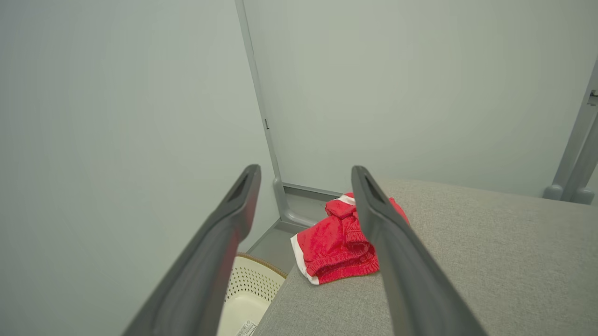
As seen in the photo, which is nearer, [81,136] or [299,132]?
[81,136]

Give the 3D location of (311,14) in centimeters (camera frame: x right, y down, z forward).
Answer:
(4.5, -46.7, 71.9)

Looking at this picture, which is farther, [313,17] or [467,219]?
[313,17]

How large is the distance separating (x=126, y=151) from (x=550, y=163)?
102.6 centimetres

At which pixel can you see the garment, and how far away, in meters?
[334, 245], 0.348 meters

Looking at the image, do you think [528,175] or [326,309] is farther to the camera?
[528,175]

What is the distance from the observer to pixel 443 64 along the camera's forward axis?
608 millimetres

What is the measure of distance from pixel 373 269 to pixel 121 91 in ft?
1.73

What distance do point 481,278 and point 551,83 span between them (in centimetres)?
55.4

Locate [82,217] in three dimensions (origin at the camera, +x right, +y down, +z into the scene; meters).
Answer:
(-0.388, 0.105, 0.393)

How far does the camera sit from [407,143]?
756 mm

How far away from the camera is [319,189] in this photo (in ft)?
3.50

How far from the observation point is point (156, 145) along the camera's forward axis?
1.587 ft

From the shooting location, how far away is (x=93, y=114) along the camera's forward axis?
0.39 meters

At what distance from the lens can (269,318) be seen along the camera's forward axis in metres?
0.30

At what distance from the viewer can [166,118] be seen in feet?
1.61

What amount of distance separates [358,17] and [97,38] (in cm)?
63.0

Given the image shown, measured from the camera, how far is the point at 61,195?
1.195 ft
